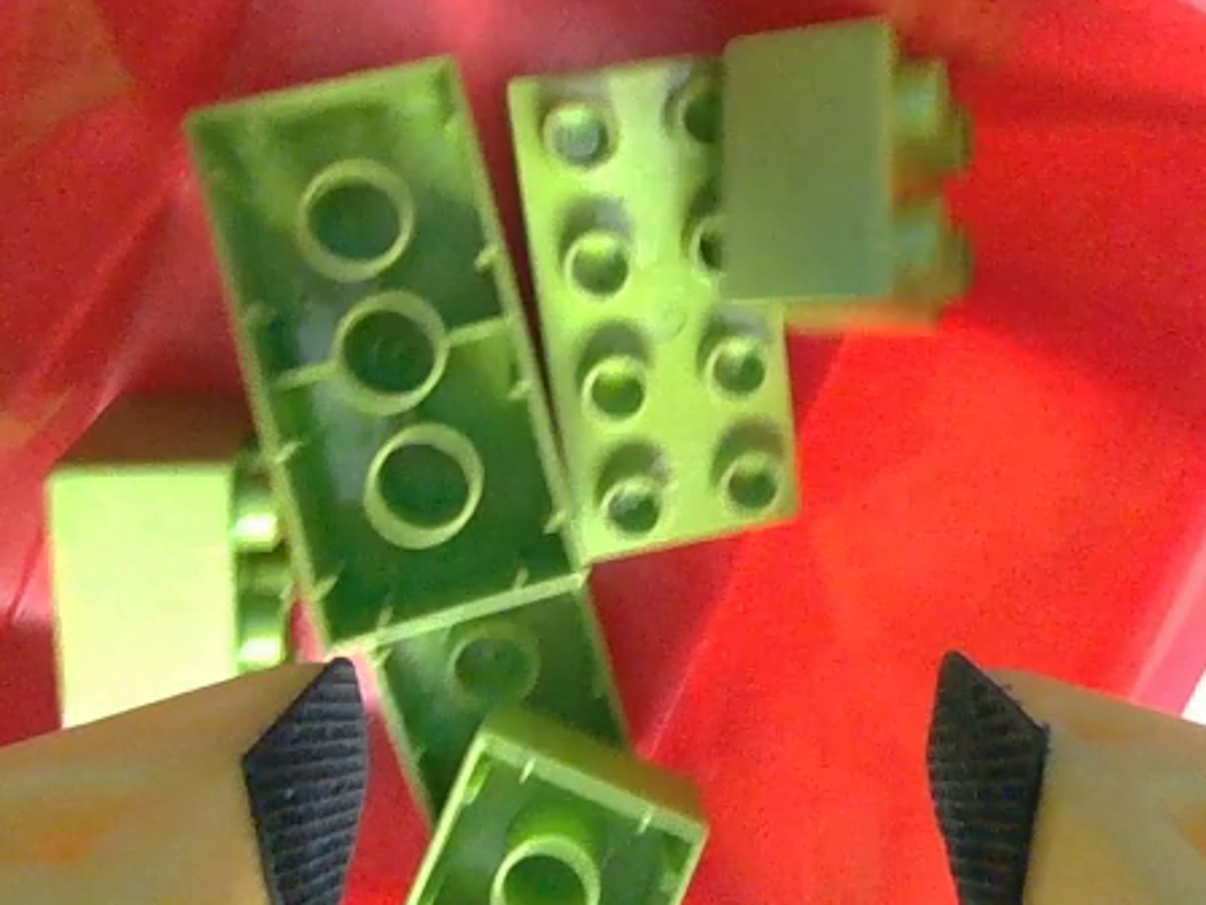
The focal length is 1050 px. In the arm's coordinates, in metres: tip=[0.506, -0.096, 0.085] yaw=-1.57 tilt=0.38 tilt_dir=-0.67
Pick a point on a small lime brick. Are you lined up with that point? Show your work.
Small lime brick: pixel (542, 887)
Going straight down, the gripper lands at: (582, 572)
Offset right in the picture: about -0.005 m
Offset up in the picture: about -0.042 m
Picture right, in the arm's axes = (cos(yaw), sin(yaw)) = (cos(-1.57), sin(-1.57)) = (0.001, -1.000)
Picture up, in the arm's axes = (-sin(yaw), cos(yaw)) = (1.000, 0.001)
Move = offset right * picture right + offset up * picture up = -0.005 * (0.001, -1.000) + (-0.042) * (1.000, 0.001) = (-0.042, 0.005) m
Target = tip + move = (0.506, -0.096) + (-0.042, 0.005) = (0.464, -0.091) m
Length of the move = sqrt((-0.042)^2 + 0.005^2) = 0.042 m
Lined up (within 0.02 m)? 0.042 >= 0.02, so no
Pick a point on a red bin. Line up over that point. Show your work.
Red bin: pixel (1175, 230)
Going straight down, the gripper lands at: (582, 572)
Offset right in the picture: about 0.059 m
Offset up in the picture: about 0.042 m
Picture right, in the arm's axes = (cos(yaw), sin(yaw)) = (cos(-1.57), sin(-1.57)) = (0.001, -1.000)
Picture up, in the arm's axes = (-sin(yaw), cos(yaw)) = (1.000, 0.001)
Move = offset right * picture right + offset up * picture up = 0.059 * (0.001, -1.000) + 0.042 * (1.000, 0.001) = (0.042, -0.059) m
Target = tip + move = (0.506, -0.096) + (0.042, -0.059) = (0.548, -0.155) m
Length of the move = sqrt(0.042^2 + (-0.059)^2) = 0.072 m
Lined up before moving (within 0.02 m)? 0.072 >= 0.02, so no
